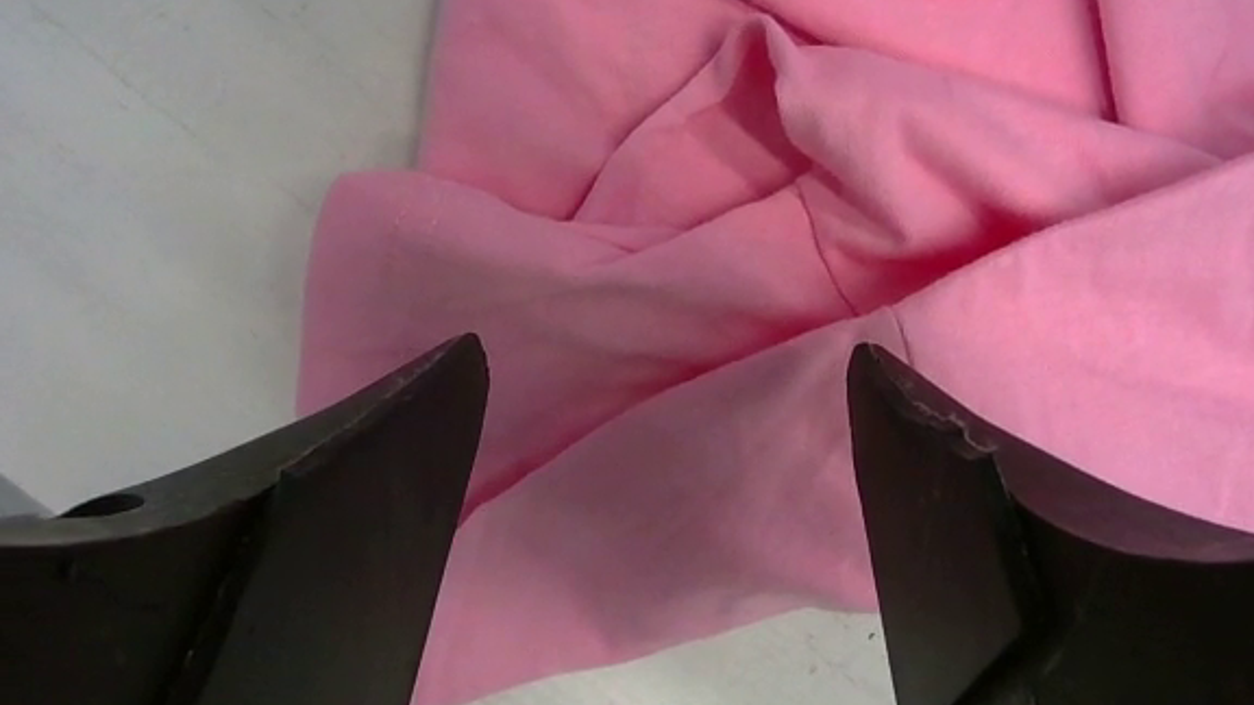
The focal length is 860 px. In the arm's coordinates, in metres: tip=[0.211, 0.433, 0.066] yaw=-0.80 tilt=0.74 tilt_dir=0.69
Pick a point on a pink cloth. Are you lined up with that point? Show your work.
Pink cloth: at (961, 44)
Spot straight below the gripper: (656, 315)
Offset right in the image ≈ 0.069 m
Offset up in the image ≈ 0.057 m
Image right, in the arm's axes = (cos(yaw), sin(yaw)) = (cos(-0.80), sin(-0.80)) = (0.697, -0.717)
Image up, in the arm's axes = (-sin(yaw), cos(yaw)) = (0.717, 0.697)
Move = offset right × image right + offset up × image up = 0.069 × (0.697, -0.717) + 0.057 × (0.717, 0.697) = (0.089, -0.010) m
New position = tip + move = (0.211, 0.433) + (0.089, -0.010) = (0.300, 0.423) m
Distance to move = √(0.089² + (-0.010)²) = 0.090 m
Lined up (within 0.02 m)? 0.090 ≥ 0.02, so no
